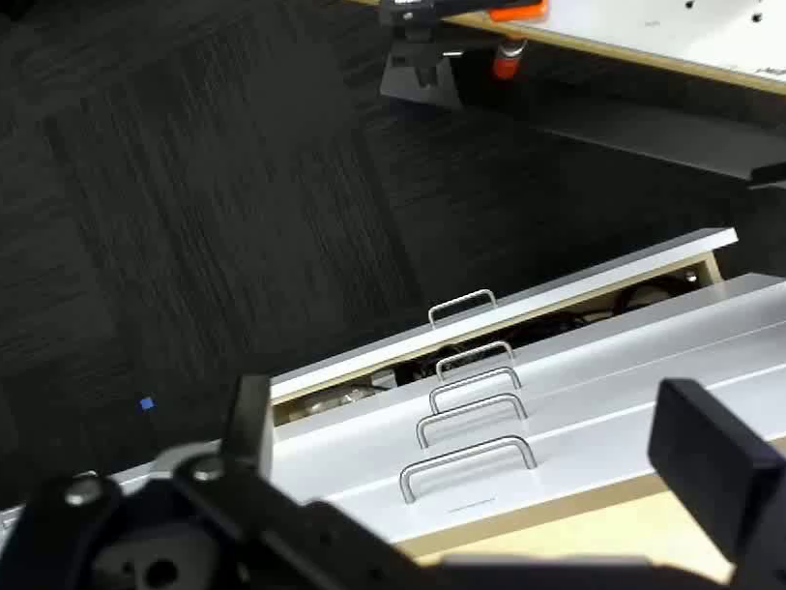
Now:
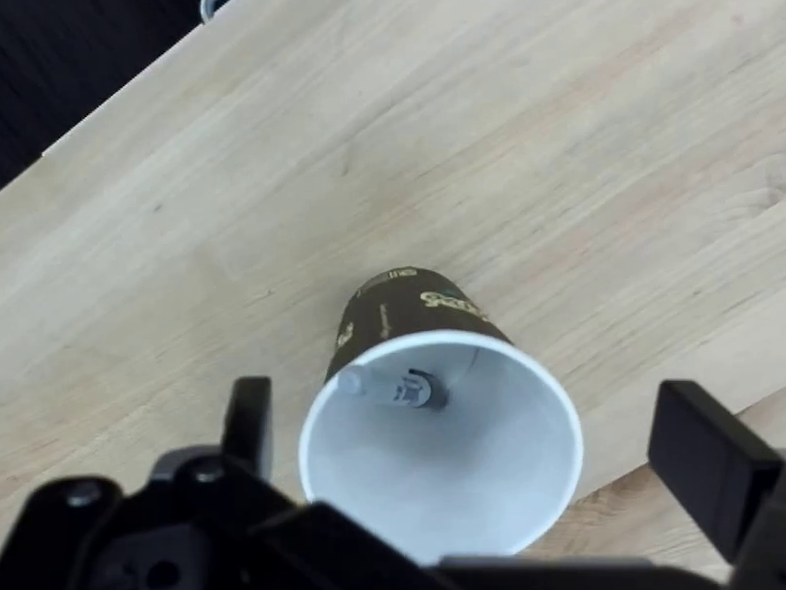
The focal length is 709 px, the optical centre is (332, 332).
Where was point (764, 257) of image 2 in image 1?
out of view
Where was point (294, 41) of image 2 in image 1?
hidden
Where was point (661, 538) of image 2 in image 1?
out of view
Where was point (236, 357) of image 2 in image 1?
out of view
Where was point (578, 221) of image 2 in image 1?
out of view
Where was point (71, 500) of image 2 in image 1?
on the gripper
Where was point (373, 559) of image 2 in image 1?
on the gripper
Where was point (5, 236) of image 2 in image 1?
out of view
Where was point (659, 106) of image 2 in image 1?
out of view
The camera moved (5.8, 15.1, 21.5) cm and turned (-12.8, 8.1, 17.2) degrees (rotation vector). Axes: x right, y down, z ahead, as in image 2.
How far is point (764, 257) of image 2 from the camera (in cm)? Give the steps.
Match in image 1: out of view, so can't triangulate
Estimated depth ≈ 31.0 cm
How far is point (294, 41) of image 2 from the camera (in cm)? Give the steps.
Match in image 1: hidden, so can't triangulate
Estimated depth ≈ 27.6 cm
